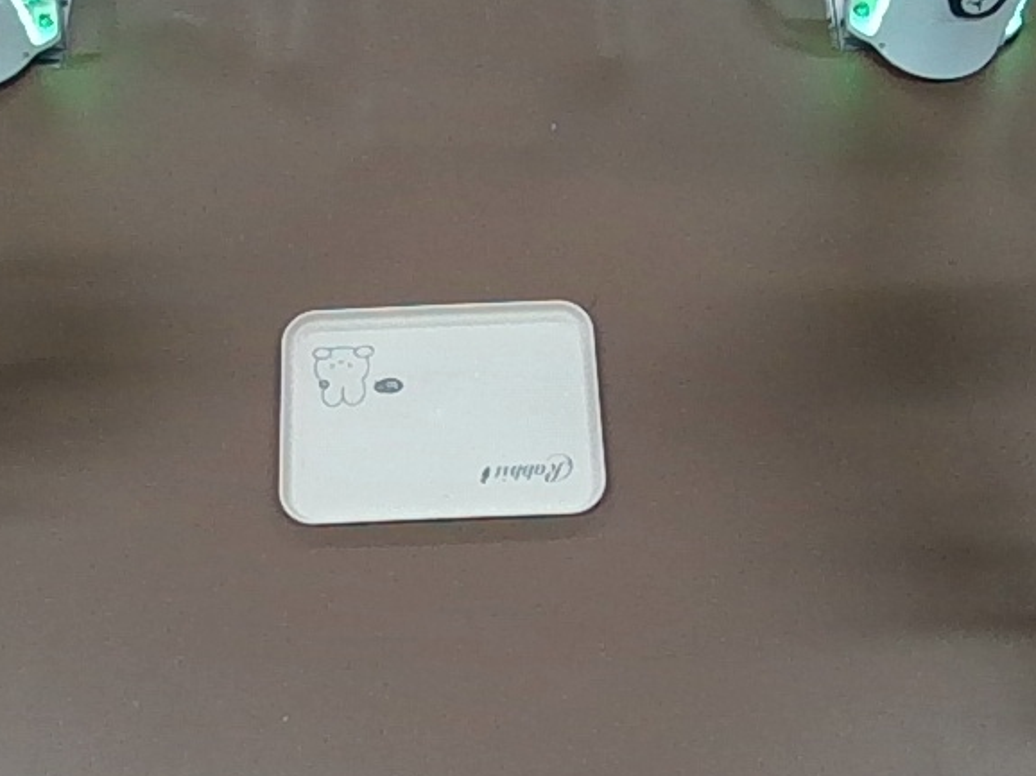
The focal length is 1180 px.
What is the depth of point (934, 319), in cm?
116.9
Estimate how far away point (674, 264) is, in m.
1.191
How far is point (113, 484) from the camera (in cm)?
112.6
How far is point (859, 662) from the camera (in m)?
1.048
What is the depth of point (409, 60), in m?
1.278
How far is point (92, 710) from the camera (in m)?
1.050
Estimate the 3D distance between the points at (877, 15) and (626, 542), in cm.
63.9
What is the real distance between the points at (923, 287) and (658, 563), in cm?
39.8
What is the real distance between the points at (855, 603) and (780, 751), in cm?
15.3
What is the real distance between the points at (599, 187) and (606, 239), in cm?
6.8
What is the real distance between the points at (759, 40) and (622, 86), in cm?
16.5
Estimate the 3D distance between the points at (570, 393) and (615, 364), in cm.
5.4
